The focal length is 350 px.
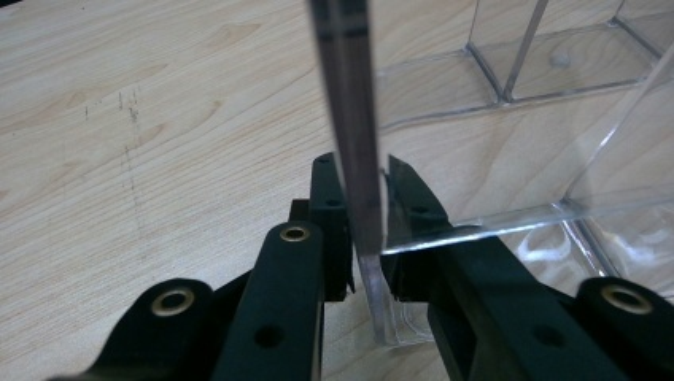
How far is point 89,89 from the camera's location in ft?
0.71

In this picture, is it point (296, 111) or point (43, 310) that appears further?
point (296, 111)

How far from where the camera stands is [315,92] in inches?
7.38

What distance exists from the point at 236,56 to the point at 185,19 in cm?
7.2

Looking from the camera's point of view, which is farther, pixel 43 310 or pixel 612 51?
pixel 612 51

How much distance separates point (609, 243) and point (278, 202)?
119mm

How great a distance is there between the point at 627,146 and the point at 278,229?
14.8 cm

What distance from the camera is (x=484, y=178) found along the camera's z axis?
5.40 inches

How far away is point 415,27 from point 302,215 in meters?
0.17

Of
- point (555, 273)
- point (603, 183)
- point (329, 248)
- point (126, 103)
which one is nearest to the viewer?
point (329, 248)

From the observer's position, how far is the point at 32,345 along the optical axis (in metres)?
0.13

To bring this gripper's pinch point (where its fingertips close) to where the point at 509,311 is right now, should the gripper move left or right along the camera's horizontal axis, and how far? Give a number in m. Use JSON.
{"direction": "right", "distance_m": 0.023}

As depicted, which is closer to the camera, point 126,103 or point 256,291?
point 256,291

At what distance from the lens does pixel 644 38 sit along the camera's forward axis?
189mm

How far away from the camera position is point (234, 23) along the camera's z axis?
0.24 meters

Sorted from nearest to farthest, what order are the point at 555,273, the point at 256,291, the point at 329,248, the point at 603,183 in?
the point at 256,291, the point at 329,248, the point at 555,273, the point at 603,183

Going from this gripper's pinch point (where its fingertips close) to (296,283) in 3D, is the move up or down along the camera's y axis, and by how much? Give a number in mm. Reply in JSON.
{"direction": "down", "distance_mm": 21}

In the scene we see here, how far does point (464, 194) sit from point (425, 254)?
6.6 centimetres

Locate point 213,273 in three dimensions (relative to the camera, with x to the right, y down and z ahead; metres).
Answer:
(-0.048, 0.033, 0.135)

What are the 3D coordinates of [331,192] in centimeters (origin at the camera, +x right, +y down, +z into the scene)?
(-0.2, 0.1, 9.1)

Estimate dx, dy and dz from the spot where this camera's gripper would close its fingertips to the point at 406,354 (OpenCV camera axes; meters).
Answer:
(0.017, 0.056, 0.001)

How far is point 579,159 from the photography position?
0.14 meters

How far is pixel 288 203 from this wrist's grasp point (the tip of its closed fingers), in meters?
0.05

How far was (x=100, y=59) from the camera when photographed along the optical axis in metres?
0.23

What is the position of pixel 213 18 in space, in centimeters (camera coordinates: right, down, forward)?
(-8.9, -12.5, 24.7)

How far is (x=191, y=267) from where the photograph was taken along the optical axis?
0.451ft

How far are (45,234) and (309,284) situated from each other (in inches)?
6.24
